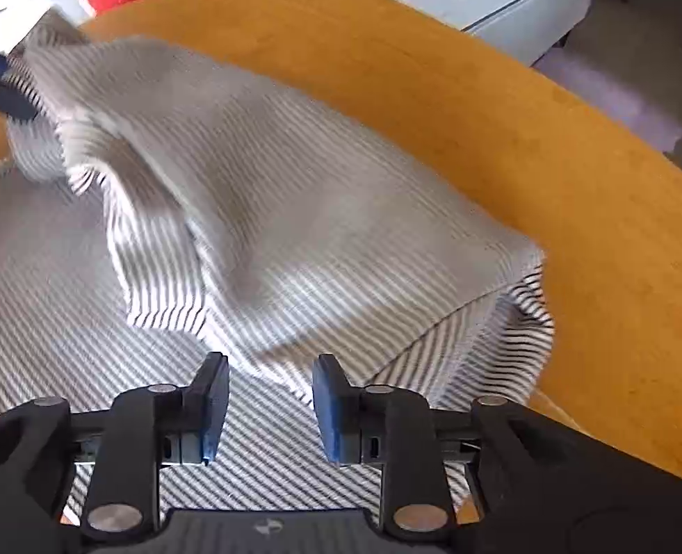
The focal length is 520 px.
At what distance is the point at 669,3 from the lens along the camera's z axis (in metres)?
2.120

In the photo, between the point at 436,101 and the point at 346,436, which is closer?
the point at 346,436

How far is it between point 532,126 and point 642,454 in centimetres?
25.1

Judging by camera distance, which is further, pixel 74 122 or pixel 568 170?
pixel 568 170

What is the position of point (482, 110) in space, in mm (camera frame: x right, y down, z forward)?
(112, -126, 376)

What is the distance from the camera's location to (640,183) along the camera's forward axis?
35.1 cm

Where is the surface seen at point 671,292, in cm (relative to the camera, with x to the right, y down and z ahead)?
(21.9, 1.4, 29.2)

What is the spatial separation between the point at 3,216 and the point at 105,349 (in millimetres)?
121

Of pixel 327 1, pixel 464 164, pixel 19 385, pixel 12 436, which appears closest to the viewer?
pixel 12 436

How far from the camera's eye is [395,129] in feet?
1.144

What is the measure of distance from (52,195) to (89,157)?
9.6 centimetres

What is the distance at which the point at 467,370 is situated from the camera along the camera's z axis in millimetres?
225

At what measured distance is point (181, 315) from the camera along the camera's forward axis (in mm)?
213

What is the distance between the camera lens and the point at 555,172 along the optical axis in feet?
1.125

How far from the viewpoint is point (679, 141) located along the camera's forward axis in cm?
131.3

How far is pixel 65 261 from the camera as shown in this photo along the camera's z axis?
25.3 centimetres

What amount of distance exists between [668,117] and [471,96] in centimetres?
144.1

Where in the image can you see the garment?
[263,217]
